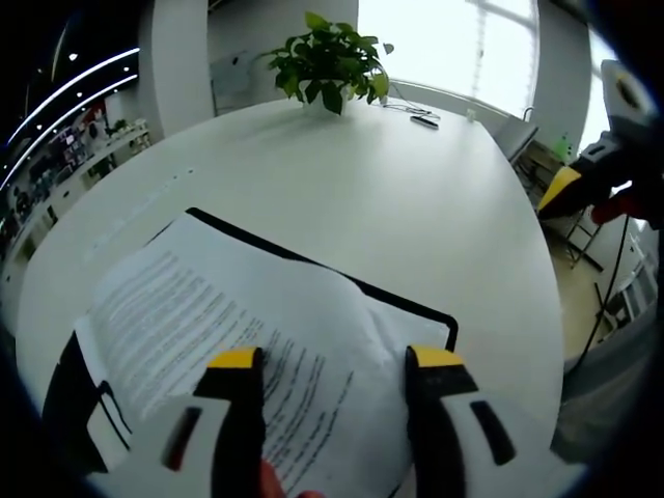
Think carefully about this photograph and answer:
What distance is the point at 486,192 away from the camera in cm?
30.1

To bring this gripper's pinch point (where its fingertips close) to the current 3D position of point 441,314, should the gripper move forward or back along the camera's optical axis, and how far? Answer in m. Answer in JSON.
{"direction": "forward", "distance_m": 0.034}

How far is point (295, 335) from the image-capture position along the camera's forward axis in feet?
0.418

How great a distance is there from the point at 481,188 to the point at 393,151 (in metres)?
0.181

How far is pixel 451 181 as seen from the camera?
0.314m

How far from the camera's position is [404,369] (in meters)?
0.107

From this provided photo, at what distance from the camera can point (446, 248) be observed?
0.662 feet

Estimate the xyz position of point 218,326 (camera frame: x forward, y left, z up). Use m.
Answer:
(0.129, 0.080, -0.053)

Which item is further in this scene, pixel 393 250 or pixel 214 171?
pixel 214 171

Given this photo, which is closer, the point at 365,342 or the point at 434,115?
the point at 365,342

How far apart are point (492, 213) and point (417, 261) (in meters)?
0.181

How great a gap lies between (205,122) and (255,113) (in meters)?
0.235

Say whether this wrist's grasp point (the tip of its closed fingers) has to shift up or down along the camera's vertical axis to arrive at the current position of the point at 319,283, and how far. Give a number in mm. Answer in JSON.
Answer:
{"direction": "up", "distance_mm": 34}

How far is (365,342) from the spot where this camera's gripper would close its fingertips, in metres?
0.016

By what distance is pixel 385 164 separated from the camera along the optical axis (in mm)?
336

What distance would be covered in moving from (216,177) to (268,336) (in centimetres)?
28.3

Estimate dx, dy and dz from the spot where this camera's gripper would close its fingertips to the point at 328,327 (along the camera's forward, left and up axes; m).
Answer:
(0.015, 0.007, 0.010)

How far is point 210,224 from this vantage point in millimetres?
215

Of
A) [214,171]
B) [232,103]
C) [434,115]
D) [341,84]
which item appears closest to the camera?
[214,171]

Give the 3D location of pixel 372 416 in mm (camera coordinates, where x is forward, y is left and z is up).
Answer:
(90, -21, -90)

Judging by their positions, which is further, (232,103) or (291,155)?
(232,103)

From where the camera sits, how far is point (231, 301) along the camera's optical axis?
0.144 meters

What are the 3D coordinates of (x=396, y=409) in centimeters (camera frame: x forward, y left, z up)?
(9.1, -3.4, -8.7)

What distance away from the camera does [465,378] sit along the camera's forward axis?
0.066 meters

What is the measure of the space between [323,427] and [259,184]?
283 mm

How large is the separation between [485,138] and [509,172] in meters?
0.426

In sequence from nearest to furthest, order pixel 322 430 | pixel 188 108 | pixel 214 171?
pixel 322 430
pixel 214 171
pixel 188 108
